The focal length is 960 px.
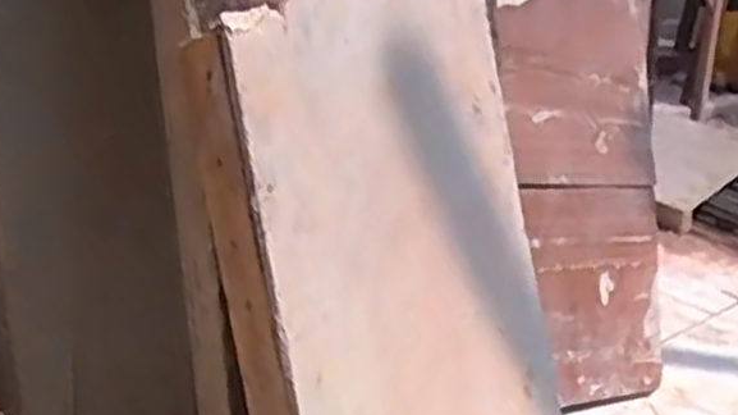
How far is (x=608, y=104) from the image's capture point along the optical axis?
1.48 m

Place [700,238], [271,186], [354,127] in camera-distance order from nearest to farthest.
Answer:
[271,186]
[354,127]
[700,238]

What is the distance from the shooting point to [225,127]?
818 mm

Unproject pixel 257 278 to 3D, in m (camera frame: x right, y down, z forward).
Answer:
(-0.095, 0.061, 0.825)

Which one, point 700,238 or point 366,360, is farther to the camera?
point 700,238

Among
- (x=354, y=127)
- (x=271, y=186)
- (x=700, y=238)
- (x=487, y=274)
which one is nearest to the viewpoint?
(x=271, y=186)

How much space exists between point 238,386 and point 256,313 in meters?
0.09

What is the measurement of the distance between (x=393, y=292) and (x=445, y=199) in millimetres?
134

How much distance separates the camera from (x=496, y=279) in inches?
41.01

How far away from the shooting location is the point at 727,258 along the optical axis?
216.9 cm

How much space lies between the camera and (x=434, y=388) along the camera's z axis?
939 millimetres

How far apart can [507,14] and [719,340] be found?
78.9 centimetres

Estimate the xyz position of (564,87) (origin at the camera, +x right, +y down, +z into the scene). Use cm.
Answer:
(28.5, -17.2, 142.0)

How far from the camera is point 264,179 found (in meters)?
0.81

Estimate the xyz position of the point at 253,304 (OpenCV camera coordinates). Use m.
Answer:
(-0.098, 0.083, 0.818)

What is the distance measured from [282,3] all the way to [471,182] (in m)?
0.30

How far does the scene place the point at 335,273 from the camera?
859mm

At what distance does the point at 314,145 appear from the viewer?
0.86 metres

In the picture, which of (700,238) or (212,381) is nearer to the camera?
(212,381)

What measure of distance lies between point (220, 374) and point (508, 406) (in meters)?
0.32

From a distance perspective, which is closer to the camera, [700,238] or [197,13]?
[197,13]

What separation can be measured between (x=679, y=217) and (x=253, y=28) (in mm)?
1702

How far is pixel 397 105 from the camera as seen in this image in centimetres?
96.6
